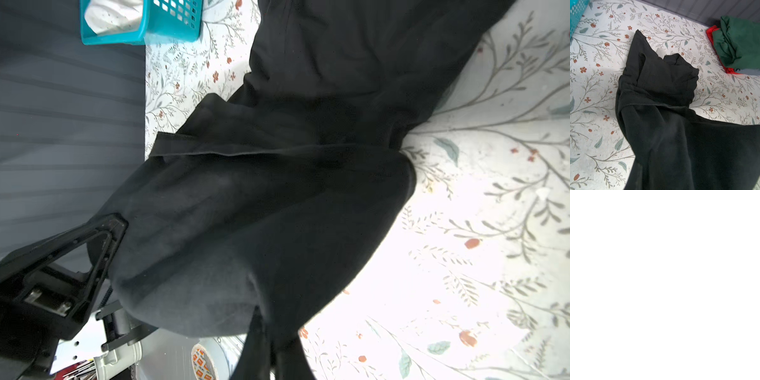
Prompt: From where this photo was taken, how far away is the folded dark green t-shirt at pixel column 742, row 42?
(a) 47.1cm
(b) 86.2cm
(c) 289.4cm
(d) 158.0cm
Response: (a)

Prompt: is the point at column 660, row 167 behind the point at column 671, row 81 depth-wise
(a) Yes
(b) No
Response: (b)

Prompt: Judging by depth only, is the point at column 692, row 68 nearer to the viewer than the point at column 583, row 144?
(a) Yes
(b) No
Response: (b)

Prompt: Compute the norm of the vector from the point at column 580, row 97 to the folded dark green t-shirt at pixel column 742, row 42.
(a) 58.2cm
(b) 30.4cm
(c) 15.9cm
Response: (a)

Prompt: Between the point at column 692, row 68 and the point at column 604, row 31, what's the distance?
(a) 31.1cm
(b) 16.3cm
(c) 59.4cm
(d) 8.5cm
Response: (a)

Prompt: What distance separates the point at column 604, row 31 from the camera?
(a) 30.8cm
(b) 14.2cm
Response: (a)

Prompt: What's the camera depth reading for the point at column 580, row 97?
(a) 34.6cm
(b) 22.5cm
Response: (b)

